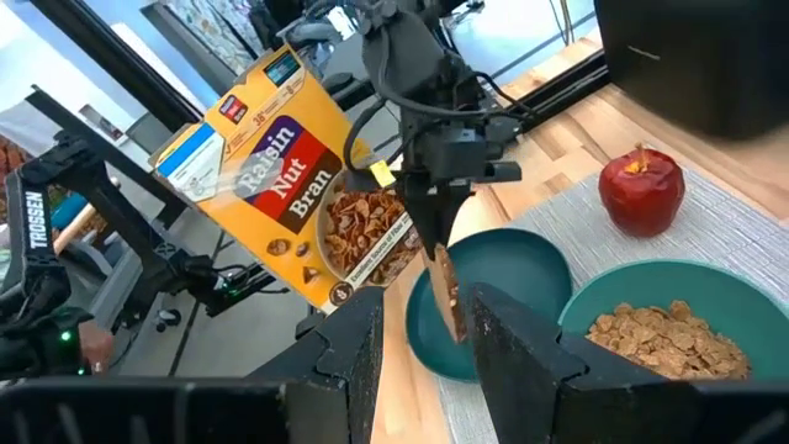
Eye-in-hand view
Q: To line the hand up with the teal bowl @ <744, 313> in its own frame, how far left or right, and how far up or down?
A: 25.0 centimeters to the right, then 10.9 centimeters down
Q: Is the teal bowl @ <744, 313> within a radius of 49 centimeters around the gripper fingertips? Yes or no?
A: Yes
